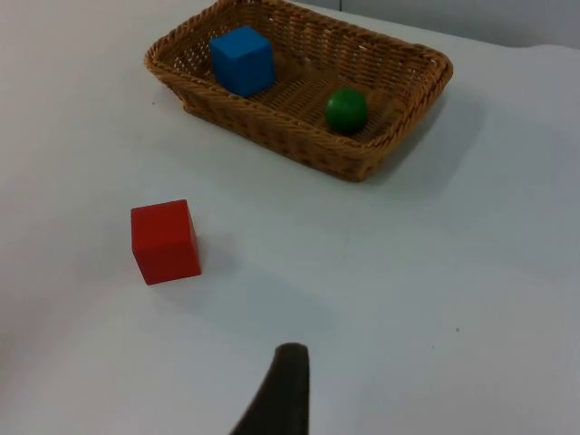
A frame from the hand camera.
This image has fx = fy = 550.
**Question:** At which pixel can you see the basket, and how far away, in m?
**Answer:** (x=271, y=127), 0.526 m

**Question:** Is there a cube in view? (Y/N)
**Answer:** Y

